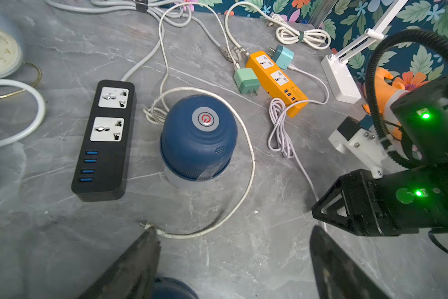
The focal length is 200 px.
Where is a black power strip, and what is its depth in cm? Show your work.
Pixel: (103, 138)
Endpoints: (96, 200), (111, 80)
Size in pixels = sqrt((111 - 96)^2 + (200 - 80)^2) = 121 px
Actual size ≈ 15.8 cm
Depth = focal length * actual size / size in pixels = 200 * 15.8 / 121 = 26.1 cm
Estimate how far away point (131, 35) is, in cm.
39.3
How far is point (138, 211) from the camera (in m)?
0.246
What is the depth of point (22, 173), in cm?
22.8
